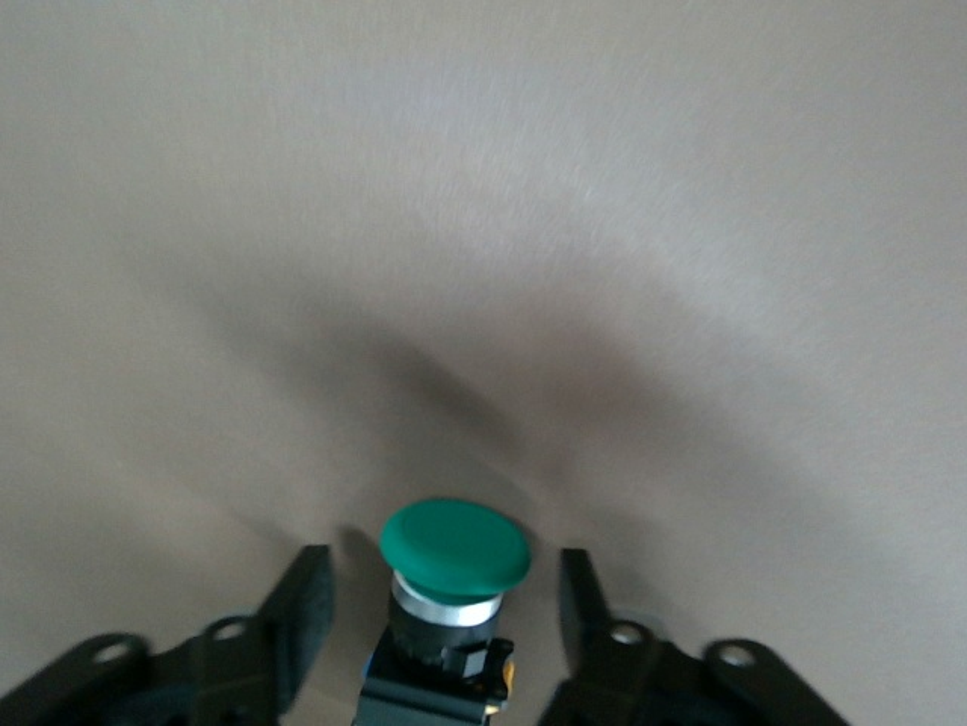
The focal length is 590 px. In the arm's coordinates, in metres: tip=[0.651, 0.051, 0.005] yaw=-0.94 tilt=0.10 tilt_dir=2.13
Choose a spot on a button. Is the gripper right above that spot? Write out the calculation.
Button: pixel (454, 567)
Spot straight below the gripper: (448, 578)
Error right in the image ≈ 0.004 m
Error up in the image ≈ 0.013 m
Image right, in the arm's axes = (cos(yaw), sin(yaw)) = (cos(-0.94), sin(-0.94)) = (0.590, -0.808)
Image up, in the arm's axes = (-sin(yaw), cos(yaw)) = (0.808, 0.590)
Move = error right × image right + error up × image up = 0.004 × (0.590, -0.808) + 0.013 × (0.808, 0.590) = (0.013, 0.004) m
New position = tip + move = (0.651, 0.051) + (0.013, 0.004) = (0.664, 0.055) m
Distance to move = √(0.013² + 0.004²) = 0.014 m
Lined up (within 0.02 m)? 0.014 < 0.02, so yes
